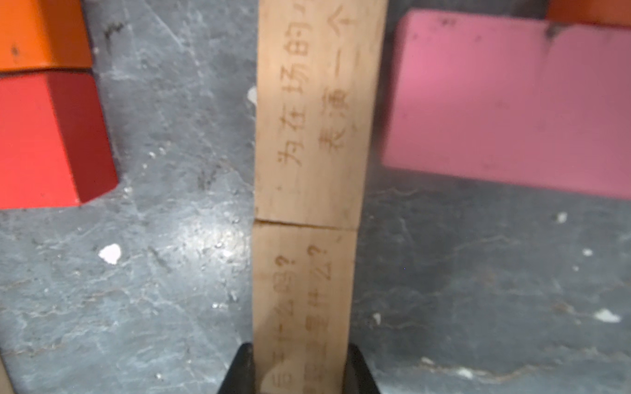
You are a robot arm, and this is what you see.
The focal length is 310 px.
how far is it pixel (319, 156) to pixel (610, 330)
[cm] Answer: My estimate is 9.8 cm.
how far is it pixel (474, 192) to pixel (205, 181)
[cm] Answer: My estimate is 7.3 cm.
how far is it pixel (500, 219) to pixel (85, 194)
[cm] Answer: My estimate is 10.8 cm.
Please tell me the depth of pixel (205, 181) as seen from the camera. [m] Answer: Looks like 0.087 m.
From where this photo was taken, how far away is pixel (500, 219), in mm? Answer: Depth: 86 mm.
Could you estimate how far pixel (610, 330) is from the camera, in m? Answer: 0.095 m, roughly.
